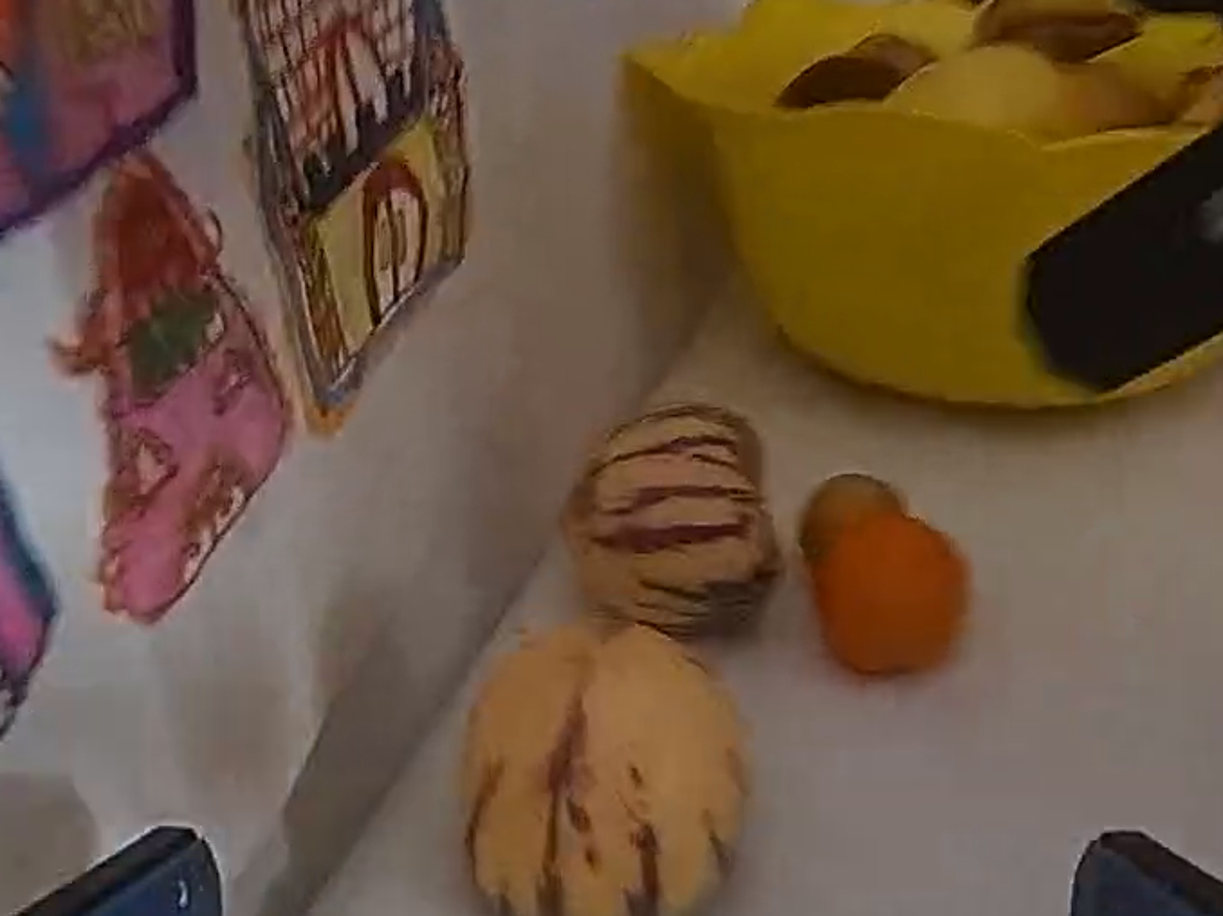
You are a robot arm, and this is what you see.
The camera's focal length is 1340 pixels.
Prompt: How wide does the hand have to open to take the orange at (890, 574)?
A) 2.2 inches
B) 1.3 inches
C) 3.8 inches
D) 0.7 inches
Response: B)

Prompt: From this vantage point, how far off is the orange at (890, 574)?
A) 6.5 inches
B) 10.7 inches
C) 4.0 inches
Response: B)

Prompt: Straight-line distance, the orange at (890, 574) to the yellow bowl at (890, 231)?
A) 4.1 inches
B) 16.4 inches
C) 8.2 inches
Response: A)

